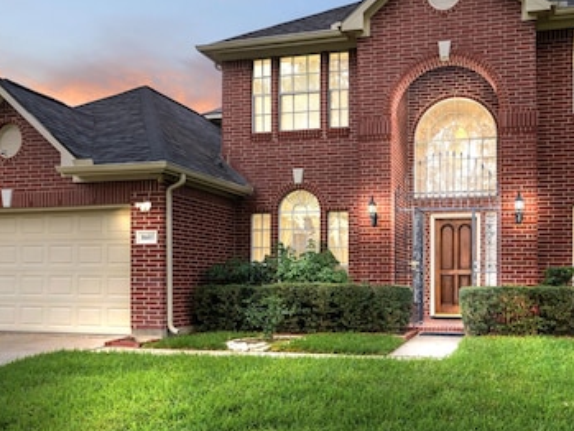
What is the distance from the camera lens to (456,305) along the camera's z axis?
12.7 meters

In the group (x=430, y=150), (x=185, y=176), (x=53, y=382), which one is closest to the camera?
(x=53, y=382)

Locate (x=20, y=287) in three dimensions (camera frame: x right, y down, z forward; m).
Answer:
(-5.18, 1.38, 12.10)

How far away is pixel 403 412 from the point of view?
17.3 ft

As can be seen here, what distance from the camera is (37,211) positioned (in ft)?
39.0

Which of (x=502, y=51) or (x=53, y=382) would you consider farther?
(x=502, y=51)

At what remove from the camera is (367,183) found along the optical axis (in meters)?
12.0

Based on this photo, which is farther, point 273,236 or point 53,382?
point 273,236

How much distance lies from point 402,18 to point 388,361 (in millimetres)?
7364

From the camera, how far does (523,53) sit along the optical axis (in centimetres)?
1098

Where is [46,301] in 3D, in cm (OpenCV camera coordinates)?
(-461, 165, 1191)

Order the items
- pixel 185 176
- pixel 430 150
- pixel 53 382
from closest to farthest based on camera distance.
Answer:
1. pixel 53 382
2. pixel 185 176
3. pixel 430 150

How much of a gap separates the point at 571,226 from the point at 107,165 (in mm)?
8787

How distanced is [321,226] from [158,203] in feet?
11.9

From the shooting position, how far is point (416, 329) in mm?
10976

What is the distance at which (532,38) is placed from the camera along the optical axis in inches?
431

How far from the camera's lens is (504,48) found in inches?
437

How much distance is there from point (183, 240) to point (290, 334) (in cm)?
264

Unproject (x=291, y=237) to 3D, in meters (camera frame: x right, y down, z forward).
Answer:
(0.13, 0.47, 13.04)

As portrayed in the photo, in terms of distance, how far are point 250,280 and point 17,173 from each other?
4.94 m

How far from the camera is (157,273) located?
10827 mm

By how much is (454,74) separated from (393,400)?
8340 mm

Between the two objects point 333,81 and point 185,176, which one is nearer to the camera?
point 185,176
